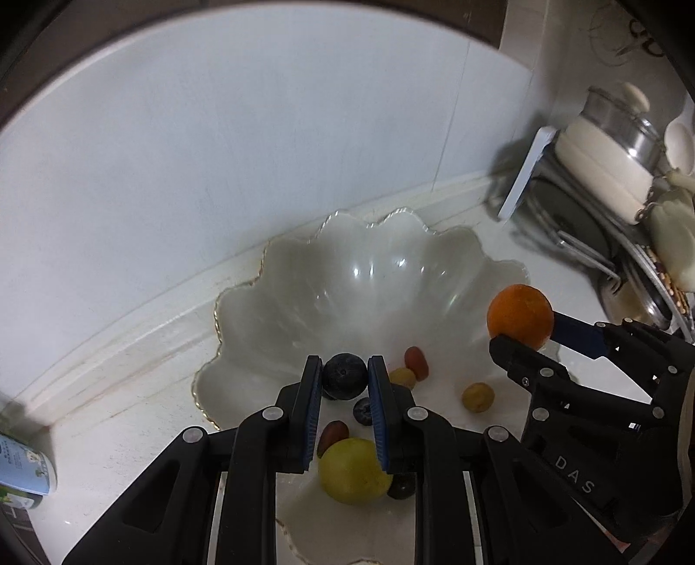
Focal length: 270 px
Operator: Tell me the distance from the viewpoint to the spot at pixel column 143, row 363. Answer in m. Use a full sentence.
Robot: From the lens, the spot at pixel column 143, row 363 is about 0.198 metres away.
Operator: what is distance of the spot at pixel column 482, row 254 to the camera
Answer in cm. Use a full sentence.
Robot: Looking through the camera, the spot at pixel column 482, row 254 is about 22.8 centimetres away.
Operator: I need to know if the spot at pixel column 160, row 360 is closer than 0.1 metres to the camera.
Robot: no
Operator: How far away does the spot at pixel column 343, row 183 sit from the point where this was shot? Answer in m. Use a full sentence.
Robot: The spot at pixel column 343, row 183 has a depth from the camera of 0.219 metres.
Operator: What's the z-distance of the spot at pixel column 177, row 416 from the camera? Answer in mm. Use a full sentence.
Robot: The depth of the spot at pixel column 177, row 416 is 186 millimetres.
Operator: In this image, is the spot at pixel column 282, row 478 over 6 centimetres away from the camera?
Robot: yes
